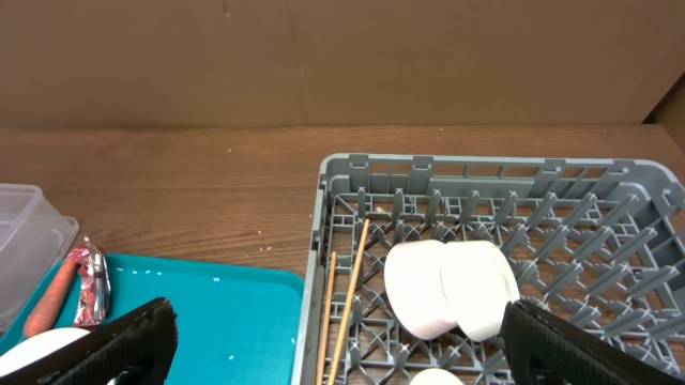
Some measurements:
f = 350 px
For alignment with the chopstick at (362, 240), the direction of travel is right.
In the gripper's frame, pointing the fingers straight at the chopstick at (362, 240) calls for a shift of 1.0 inches to the right and 6.4 inches down.
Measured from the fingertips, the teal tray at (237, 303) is 17.5 inches away.
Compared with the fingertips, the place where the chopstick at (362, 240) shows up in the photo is higher.
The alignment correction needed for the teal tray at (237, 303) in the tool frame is 5.8 inches to the left and 11.0 inches down.
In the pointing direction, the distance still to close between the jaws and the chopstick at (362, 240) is 11.7 inches.
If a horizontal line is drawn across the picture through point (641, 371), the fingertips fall above it.
